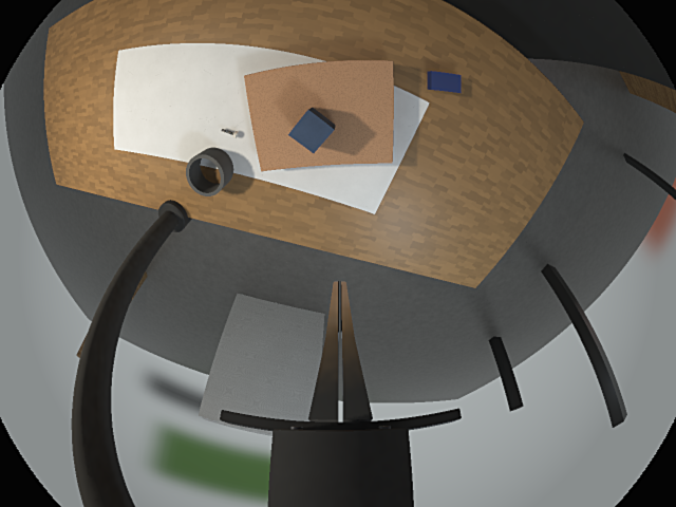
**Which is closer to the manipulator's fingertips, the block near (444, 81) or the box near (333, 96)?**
box

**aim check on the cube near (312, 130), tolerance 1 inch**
No

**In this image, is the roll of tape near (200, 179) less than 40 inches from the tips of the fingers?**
Yes

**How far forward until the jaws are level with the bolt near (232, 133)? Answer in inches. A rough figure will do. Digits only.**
13

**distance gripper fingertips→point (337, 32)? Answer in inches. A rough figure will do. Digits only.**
16

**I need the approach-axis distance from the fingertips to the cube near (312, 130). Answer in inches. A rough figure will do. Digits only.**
10

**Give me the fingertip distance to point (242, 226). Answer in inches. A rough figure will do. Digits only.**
18

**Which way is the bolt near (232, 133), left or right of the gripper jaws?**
left

